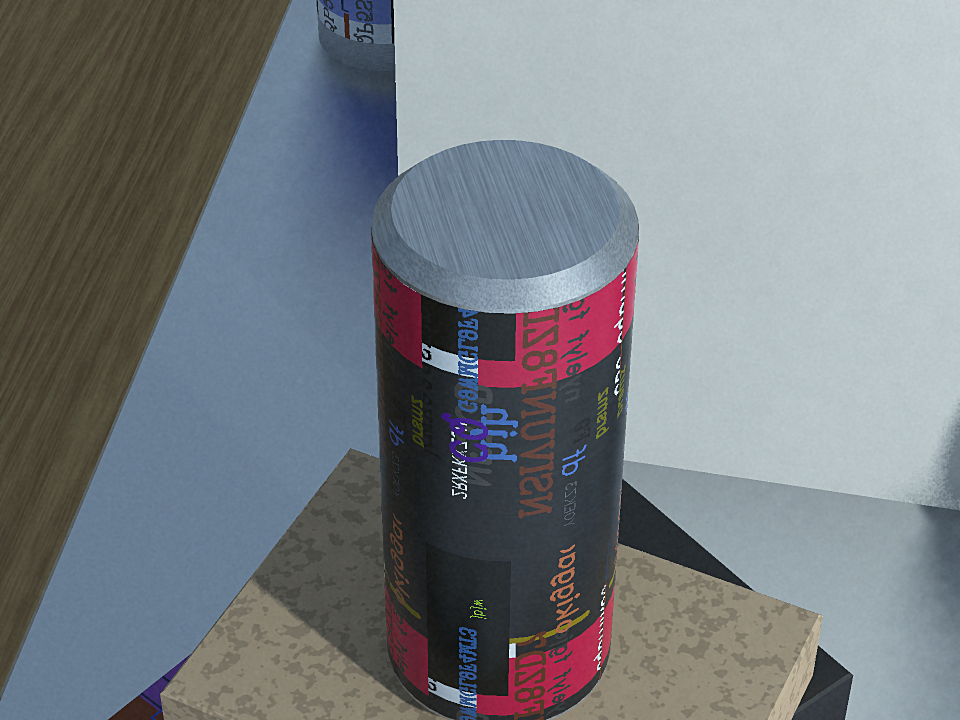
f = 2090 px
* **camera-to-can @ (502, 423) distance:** 0.414 metres
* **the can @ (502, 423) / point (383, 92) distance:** 0.572 metres
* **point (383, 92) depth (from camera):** 0.968 metres
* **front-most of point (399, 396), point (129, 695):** Point (399, 396)
